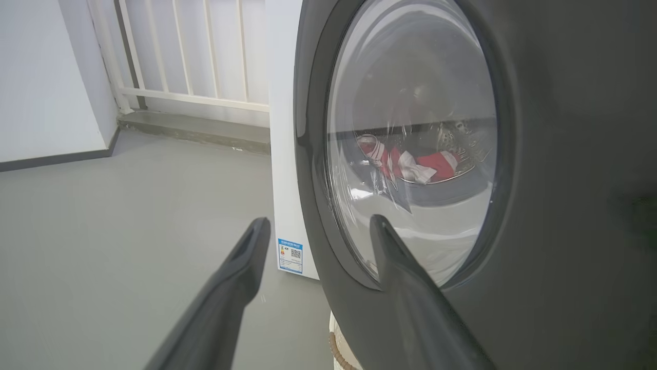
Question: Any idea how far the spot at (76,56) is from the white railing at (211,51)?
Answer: approximately 524 millimeters

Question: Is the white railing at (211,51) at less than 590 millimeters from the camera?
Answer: no

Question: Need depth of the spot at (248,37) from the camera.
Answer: approximately 1030 millimeters

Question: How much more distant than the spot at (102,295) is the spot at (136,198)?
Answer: approximately 343 millimeters

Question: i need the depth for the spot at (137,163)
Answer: approximately 1189 millimeters

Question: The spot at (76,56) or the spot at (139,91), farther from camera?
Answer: the spot at (139,91)

